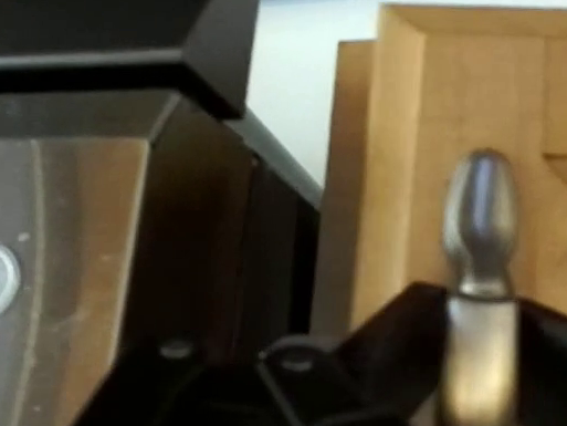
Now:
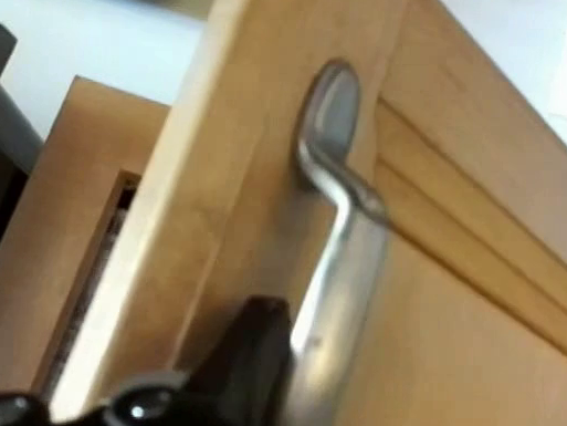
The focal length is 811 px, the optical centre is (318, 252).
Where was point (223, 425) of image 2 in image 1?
on the gripper
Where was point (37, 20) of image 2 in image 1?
hidden
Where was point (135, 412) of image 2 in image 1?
on the gripper
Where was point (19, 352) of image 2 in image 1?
out of view
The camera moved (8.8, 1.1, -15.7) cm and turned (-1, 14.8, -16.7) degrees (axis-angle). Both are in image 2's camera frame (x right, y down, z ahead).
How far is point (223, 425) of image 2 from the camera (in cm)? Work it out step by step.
Same point in image 1: it moves with the camera, so can't triangulate
Estimated depth ≈ 10.8 cm
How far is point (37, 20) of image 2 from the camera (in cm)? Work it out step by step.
Same point in image 1: hidden, so can't triangulate
Estimated depth ≈ 78.1 cm
